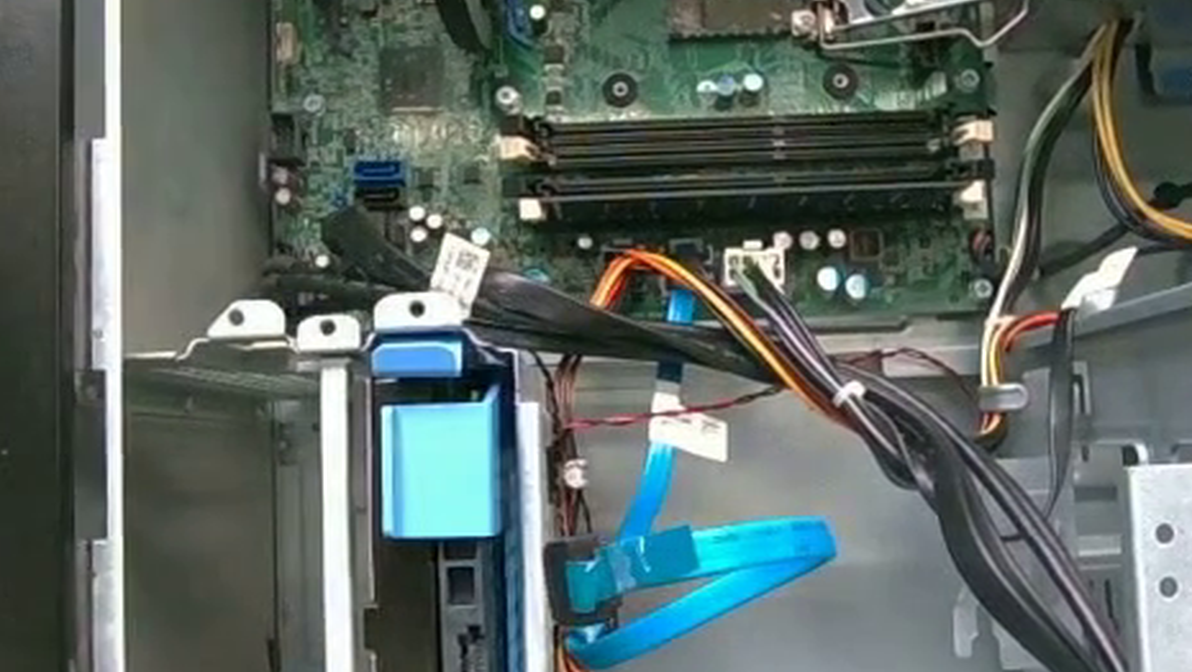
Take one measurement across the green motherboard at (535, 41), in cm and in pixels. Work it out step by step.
Actual size: about 23.5 cm
Endpoints: (275, 41), (967, 41)
Size in the image = 967 - 275 = 692 px
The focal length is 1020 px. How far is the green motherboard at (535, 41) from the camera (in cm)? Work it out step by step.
Depth = focal length * actual size / size in the image = 1020 * 23.5 / 692 = 34.6 cm
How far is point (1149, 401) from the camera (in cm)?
24.7
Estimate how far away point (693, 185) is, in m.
0.333
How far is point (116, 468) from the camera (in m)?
0.191
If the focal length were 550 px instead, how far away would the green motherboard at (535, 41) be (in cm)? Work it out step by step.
Depth = focal length * actual size / size in the image = 550 * 23.5 / 692 = 18.7 cm
